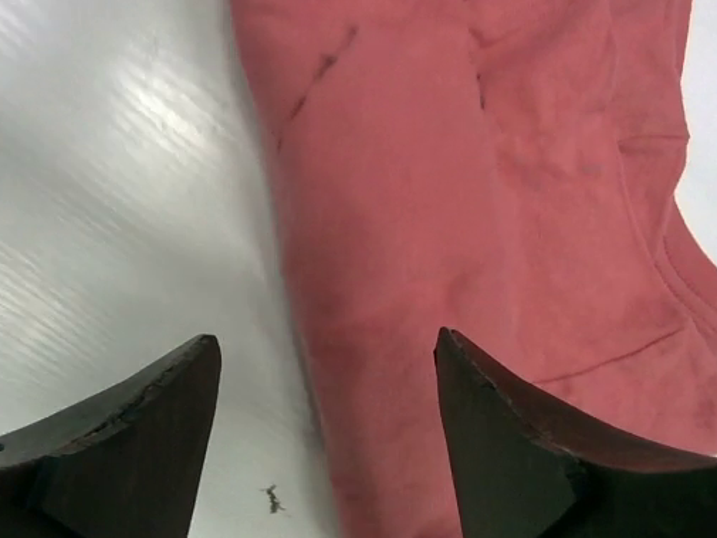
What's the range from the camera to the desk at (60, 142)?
Roughly 0.19 meters.
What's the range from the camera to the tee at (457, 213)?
Roughly 0.20 meters.
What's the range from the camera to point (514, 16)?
Roughly 0.22 meters.
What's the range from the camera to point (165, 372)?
Roughly 0.11 meters.
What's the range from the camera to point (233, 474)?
Roughly 0.22 meters.
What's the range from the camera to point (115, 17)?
Roughly 0.19 meters.
